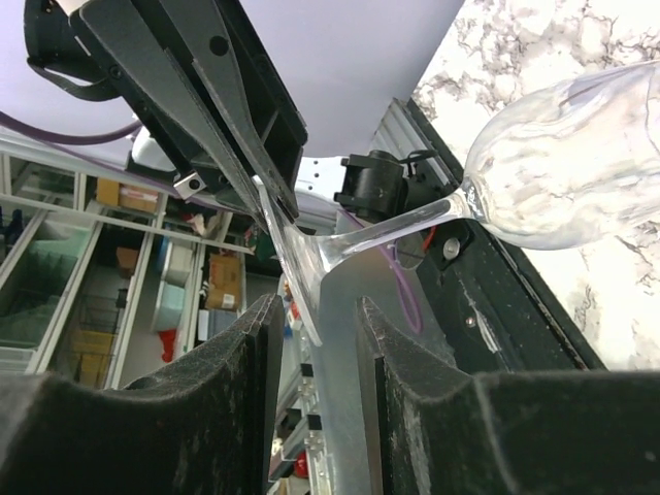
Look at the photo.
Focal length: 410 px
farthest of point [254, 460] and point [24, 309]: point [24, 309]
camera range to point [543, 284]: 0.40m
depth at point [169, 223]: 2.55m
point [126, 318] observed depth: 2.14m
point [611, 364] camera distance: 0.33m
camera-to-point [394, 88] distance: 0.76m
